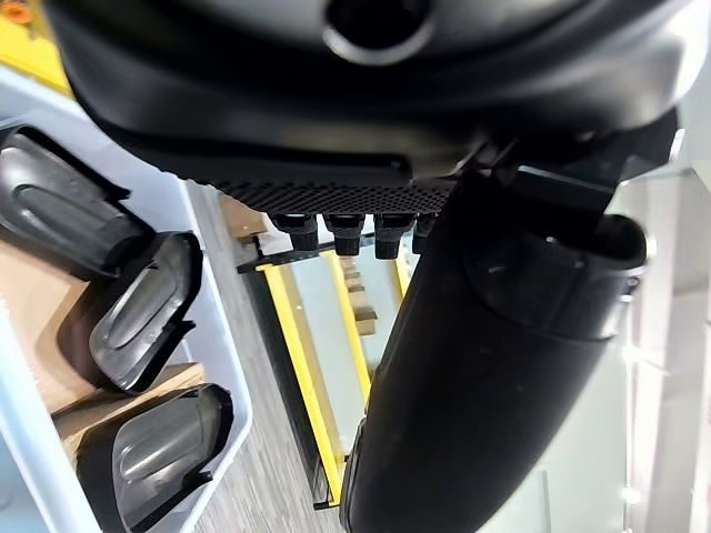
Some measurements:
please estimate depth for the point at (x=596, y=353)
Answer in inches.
2.2 in, roughly.
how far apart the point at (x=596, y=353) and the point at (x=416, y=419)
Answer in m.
roughly 0.035 m
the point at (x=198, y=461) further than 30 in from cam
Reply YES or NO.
NO
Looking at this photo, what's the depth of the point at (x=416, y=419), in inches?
The depth is 2.7 in.
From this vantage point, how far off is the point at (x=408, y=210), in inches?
Its depth is about 3.9 in.
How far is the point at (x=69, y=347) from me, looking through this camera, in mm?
About 372 mm.
